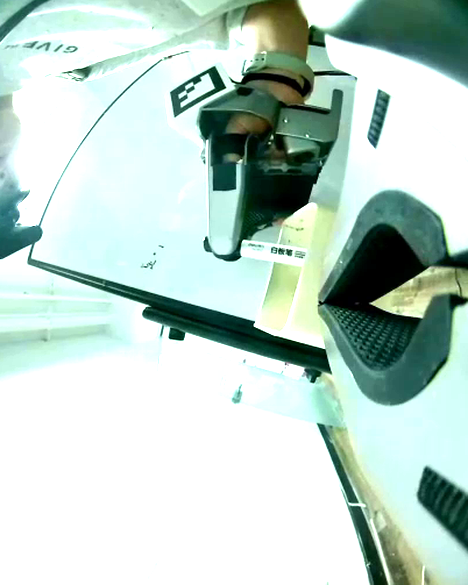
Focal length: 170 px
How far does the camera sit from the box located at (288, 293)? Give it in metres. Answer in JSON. {"result_m": 0.18}
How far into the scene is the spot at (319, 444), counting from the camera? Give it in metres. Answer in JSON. {"result_m": 1.25}
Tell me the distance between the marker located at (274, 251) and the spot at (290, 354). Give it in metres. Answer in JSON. {"result_m": 0.13}
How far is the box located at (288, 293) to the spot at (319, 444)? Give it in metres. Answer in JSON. {"result_m": 1.97}
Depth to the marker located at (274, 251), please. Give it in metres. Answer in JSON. {"result_m": 0.15}
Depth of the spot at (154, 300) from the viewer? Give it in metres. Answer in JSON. {"result_m": 0.26}
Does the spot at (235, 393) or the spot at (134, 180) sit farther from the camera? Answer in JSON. {"result": "spot at (235, 393)"}
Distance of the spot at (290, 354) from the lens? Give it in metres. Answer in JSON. {"result_m": 0.21}
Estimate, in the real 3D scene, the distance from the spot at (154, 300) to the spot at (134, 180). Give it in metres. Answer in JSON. {"result_m": 0.28}
